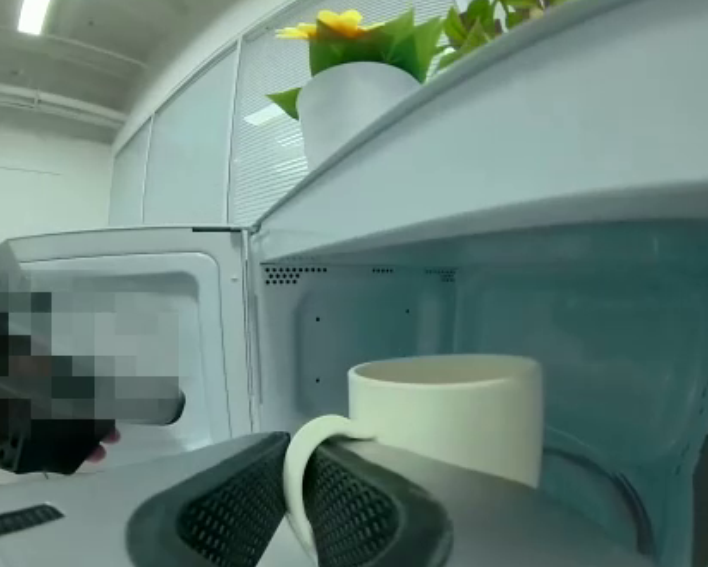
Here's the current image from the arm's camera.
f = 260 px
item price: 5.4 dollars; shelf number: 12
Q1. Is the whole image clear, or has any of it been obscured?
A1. Part of the left side is pixelated.

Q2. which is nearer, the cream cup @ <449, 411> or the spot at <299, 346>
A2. cream cup @ <449, 411>

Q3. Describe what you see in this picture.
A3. My gripper is holding a pale mug by its handle in front of an open microwave, with potted plants on top and a partly pixelated area on the left.

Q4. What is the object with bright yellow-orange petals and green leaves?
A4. A flower in a white pot.

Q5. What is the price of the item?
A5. The item's price is 5.4 dollars.

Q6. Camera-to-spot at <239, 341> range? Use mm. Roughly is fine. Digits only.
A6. 195

